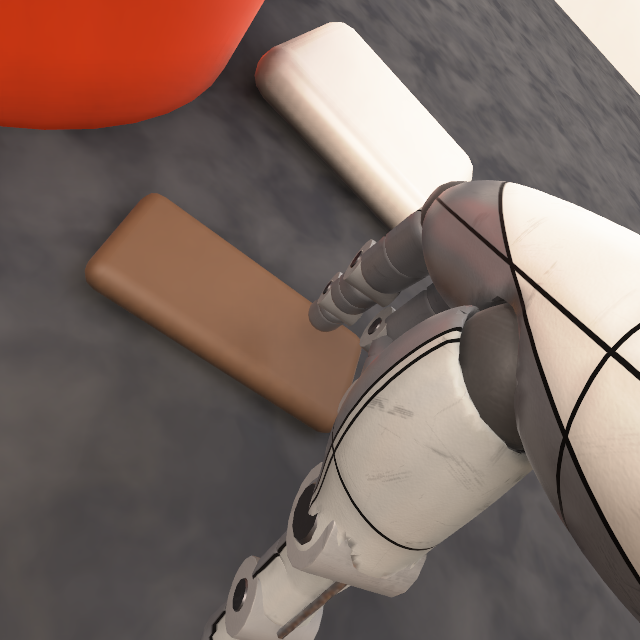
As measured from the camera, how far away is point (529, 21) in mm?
868

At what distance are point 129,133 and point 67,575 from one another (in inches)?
7.90

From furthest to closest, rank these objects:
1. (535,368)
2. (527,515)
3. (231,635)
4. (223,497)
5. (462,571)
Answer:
(527,515) → (462,571) → (223,497) → (231,635) → (535,368)

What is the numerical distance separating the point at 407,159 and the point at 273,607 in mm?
294

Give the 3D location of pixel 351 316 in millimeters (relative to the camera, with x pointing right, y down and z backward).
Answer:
(12, -1, -207)

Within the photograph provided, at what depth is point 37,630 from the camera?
6.42 inches

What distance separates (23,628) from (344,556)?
0.12 meters

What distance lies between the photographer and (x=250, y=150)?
32.1 centimetres

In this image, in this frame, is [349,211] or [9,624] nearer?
[9,624]

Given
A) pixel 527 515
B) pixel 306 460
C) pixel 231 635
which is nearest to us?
pixel 231 635

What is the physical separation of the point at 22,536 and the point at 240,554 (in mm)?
77

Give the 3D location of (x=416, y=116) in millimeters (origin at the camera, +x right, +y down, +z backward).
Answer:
(69, -146, -390)

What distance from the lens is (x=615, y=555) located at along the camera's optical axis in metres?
0.06

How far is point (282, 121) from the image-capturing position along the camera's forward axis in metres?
0.35

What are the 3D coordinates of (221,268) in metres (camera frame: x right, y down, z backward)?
(-0.044, -0.023, -0.246)

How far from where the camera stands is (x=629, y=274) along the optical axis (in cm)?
7.2

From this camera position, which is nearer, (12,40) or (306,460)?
(12,40)

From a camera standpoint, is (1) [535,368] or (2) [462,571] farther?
(2) [462,571]

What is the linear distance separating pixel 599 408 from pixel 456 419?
0.96 inches

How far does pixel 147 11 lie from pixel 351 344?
16.8 cm

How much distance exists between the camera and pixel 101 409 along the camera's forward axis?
0.667ft

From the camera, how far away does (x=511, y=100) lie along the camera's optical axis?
64.1 cm

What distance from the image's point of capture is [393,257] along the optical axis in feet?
0.52
